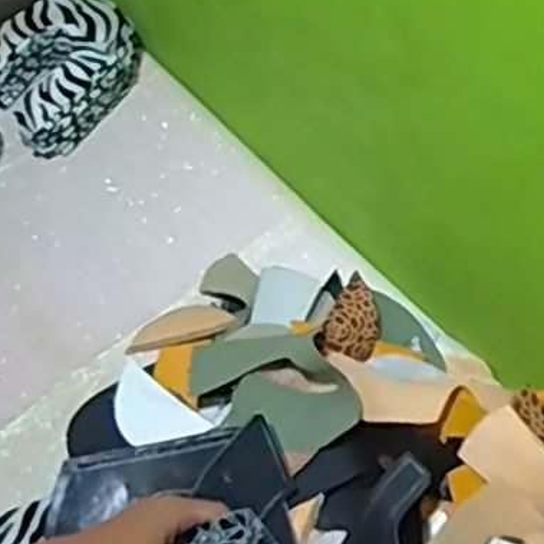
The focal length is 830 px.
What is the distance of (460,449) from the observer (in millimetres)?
605

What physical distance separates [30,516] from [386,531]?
292 millimetres

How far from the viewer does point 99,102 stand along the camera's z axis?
874 millimetres

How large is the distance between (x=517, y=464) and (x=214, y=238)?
349 millimetres

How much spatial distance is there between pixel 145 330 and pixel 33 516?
0.560 feet

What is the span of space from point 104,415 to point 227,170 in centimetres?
27.9

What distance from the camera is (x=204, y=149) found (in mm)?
867

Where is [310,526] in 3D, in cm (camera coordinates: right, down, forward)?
(2.7, 17.9, 63.8)

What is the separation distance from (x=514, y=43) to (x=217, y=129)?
476 mm

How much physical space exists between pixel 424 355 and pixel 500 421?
0.399 feet

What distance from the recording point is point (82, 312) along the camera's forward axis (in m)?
0.773

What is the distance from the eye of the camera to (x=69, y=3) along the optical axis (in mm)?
882

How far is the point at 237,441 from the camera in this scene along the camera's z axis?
64.7 centimetres

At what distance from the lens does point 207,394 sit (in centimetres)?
70.4

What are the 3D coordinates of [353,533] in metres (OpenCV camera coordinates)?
(0.053, 0.166, 0.577)

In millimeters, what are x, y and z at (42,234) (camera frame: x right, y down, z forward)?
(-228, -39, 825)

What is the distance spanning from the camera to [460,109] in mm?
544

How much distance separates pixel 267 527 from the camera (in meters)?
0.615
